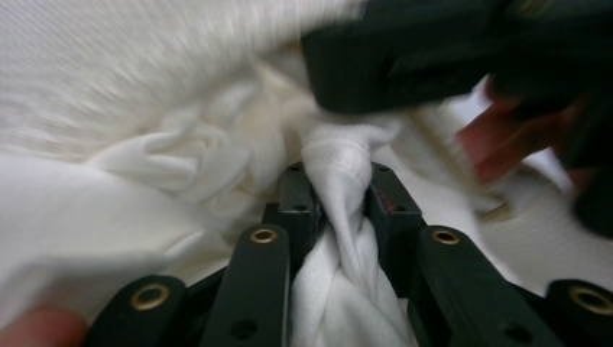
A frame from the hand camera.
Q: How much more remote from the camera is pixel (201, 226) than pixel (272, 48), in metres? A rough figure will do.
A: 0.02 m
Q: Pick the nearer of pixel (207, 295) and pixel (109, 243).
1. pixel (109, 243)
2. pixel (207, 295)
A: 2
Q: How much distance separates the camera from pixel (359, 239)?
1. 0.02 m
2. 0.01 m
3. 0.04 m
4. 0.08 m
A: 4
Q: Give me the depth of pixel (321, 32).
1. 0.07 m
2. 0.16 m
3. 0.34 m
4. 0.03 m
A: 1
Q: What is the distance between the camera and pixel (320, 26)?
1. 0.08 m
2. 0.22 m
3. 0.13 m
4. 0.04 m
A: 1
